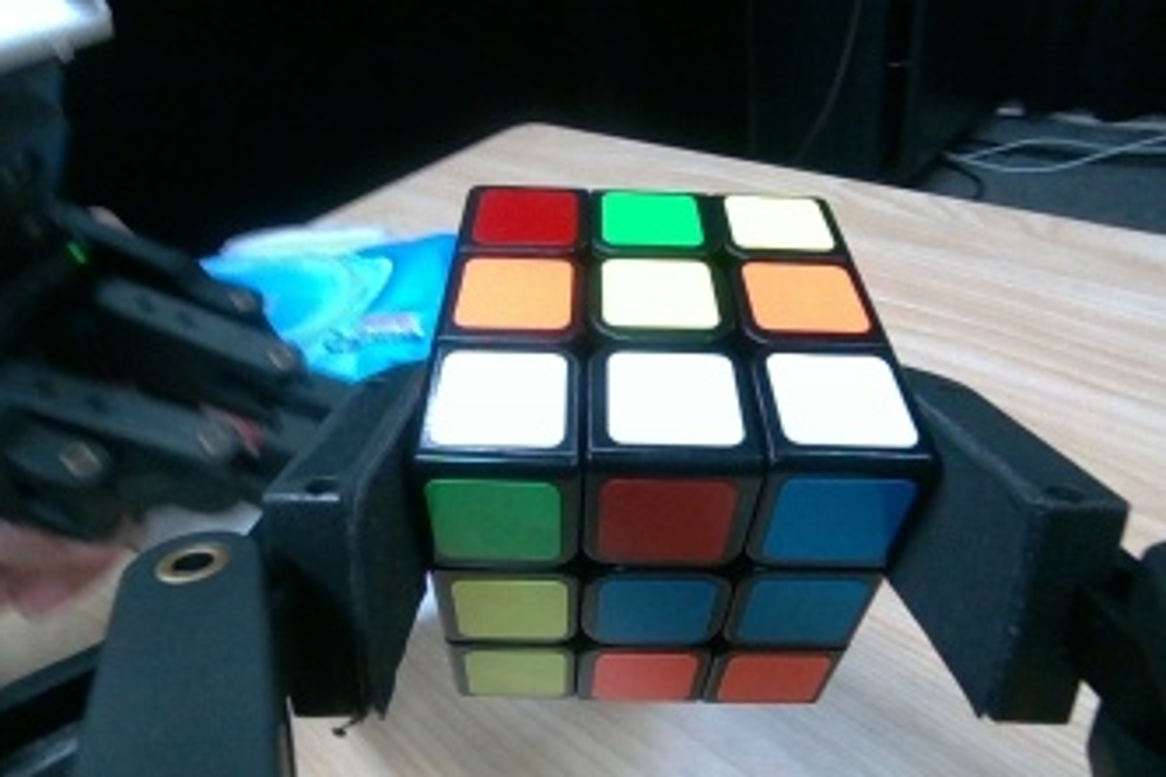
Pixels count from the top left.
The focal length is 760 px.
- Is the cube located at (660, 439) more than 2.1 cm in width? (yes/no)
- yes
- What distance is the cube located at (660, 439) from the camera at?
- about 2.8 in
